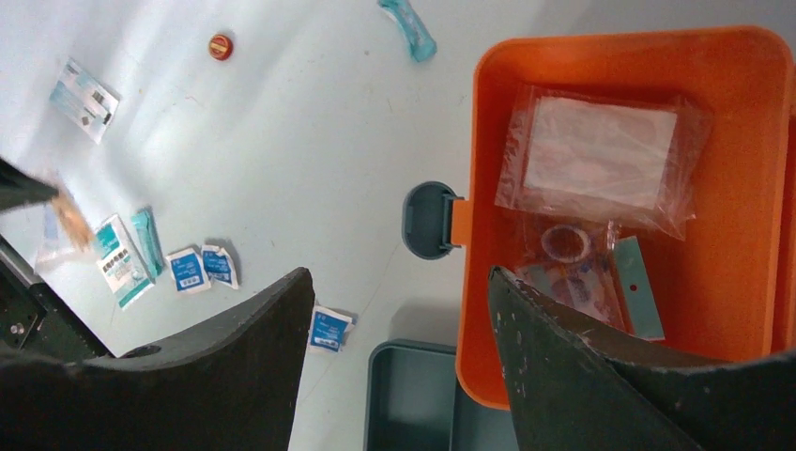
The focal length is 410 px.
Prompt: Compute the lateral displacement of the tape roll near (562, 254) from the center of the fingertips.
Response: 12.9 centimeters right

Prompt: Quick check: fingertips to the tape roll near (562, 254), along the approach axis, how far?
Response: Approx. 10.5 centimeters

